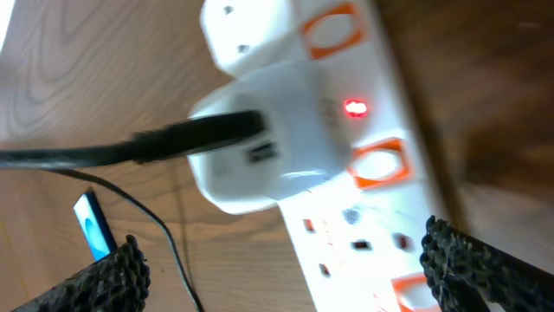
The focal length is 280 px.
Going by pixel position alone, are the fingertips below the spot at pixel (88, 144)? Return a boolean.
true
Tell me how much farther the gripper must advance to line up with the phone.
21.7 cm
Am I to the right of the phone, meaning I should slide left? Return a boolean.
true
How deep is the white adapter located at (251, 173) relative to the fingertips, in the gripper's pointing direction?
1.6 cm
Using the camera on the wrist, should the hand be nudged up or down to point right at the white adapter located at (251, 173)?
up
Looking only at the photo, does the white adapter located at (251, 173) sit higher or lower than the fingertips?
higher
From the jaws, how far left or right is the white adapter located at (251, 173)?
0.8 cm to the left
